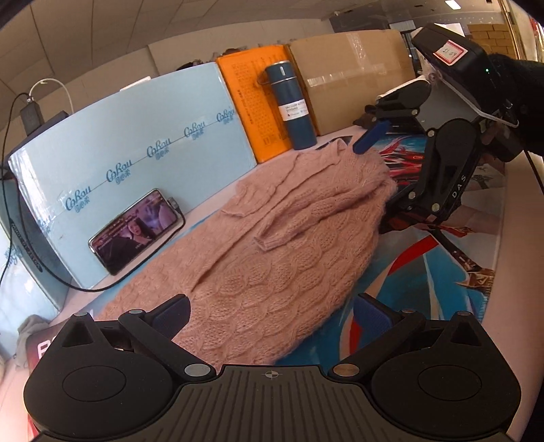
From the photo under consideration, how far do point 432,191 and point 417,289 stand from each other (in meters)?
0.085

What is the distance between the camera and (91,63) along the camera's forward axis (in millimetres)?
2340

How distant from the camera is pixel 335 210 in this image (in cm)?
23.8

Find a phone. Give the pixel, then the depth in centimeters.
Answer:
(134, 231), 39.2 centimeters

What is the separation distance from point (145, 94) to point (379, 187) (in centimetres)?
42.9

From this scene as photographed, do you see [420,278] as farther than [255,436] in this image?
Yes

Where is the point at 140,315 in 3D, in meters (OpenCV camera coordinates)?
(-0.055, 0.034, 0.093)

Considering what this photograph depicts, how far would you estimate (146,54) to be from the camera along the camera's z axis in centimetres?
293.5

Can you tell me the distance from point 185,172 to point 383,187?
1.201ft

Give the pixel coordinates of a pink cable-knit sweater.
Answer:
(279, 245)

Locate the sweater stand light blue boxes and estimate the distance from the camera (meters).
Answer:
(153,146), 0.409 meters

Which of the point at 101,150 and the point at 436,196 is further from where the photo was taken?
the point at 101,150

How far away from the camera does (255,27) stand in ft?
12.056

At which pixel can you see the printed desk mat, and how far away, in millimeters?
(425, 272), 160 millimeters

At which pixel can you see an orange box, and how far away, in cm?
[252, 102], 54.7 cm

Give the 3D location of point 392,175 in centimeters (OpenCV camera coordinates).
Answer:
(16.1, -7.9, 30.9)

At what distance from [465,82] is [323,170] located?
27.6 centimetres

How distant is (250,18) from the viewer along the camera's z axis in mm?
3427

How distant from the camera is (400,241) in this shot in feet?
0.652

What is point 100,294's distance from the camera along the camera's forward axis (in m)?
0.318

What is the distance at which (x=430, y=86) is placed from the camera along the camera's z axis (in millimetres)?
188

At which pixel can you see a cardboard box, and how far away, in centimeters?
[354, 71], 58.1 centimeters

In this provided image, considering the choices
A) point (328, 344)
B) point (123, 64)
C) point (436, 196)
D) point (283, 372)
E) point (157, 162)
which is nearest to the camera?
point (283, 372)
